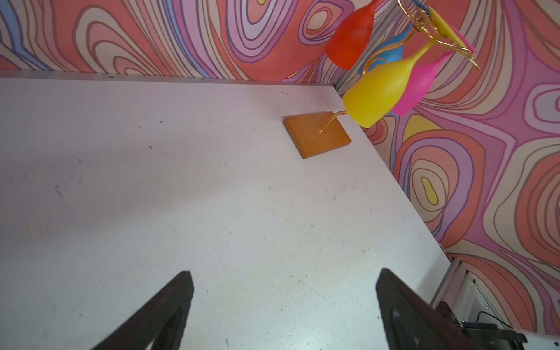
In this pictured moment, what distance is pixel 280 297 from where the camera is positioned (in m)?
0.344

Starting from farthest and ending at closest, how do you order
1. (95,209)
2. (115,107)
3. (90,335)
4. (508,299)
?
(508,299) > (115,107) > (95,209) > (90,335)

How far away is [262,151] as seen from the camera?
47.9 centimetres

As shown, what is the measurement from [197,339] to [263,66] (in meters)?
0.615

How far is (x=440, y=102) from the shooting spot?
0.597 m

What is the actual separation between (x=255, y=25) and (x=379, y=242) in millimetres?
605

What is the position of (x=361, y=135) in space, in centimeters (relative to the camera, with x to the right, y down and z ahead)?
(29.2, -12.4, 71.9)

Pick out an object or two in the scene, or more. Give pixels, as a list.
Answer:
- yellow wine glass [375, 94]

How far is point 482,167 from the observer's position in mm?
552

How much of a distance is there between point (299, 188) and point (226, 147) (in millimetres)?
193

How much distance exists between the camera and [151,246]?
29.6 cm

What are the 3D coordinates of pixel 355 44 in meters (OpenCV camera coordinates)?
(0.162, -0.264, 0.433)

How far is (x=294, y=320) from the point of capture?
336 mm

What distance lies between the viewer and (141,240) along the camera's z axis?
11.56 inches

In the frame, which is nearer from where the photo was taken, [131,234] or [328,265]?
[131,234]

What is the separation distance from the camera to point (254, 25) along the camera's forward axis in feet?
1.592

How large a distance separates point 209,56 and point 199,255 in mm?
437

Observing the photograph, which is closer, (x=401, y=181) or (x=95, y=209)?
(x=95, y=209)
